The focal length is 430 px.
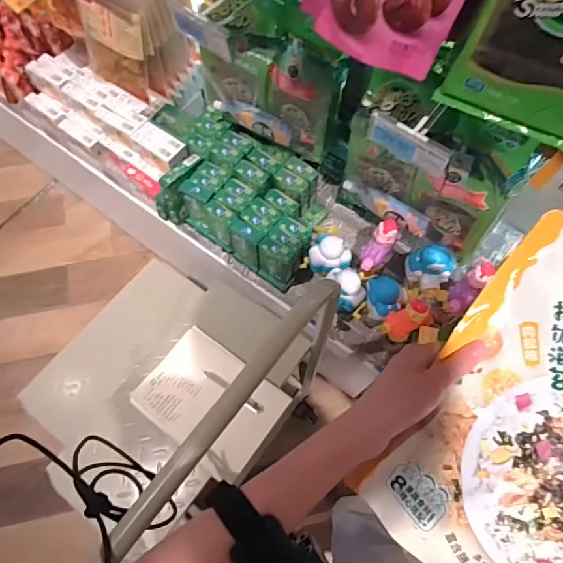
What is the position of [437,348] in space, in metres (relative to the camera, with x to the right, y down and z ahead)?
(0.126, 0.054, 0.349)

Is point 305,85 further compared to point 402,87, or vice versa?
point 305,85

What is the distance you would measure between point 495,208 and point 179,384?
2.065 feet

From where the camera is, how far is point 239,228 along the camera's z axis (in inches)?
36.14

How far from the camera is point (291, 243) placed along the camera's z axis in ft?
2.97

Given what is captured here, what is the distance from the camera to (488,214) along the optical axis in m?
0.66

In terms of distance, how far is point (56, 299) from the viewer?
152.3cm

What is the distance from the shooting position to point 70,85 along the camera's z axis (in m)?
1.08

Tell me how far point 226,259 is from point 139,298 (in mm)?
302

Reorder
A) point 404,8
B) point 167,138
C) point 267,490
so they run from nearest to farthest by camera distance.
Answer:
point 267,490 < point 404,8 < point 167,138

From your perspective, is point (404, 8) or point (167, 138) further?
point (167, 138)

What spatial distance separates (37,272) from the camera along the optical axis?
152.3 centimetres

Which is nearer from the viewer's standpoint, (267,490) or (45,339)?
(267,490)

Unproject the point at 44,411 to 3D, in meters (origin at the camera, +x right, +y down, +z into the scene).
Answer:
(-0.584, 0.322, 1.065)

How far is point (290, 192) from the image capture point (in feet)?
3.02

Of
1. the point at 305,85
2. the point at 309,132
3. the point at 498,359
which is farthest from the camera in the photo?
the point at 309,132

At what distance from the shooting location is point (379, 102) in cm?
67.2

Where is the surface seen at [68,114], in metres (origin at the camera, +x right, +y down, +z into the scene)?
(-0.555, -0.436, 1.129)

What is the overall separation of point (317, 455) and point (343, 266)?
25.94 inches

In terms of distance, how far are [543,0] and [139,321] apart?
3.515ft

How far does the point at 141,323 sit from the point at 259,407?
530mm

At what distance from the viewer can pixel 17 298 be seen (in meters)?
1.50

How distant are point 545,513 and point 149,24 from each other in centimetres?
85.6
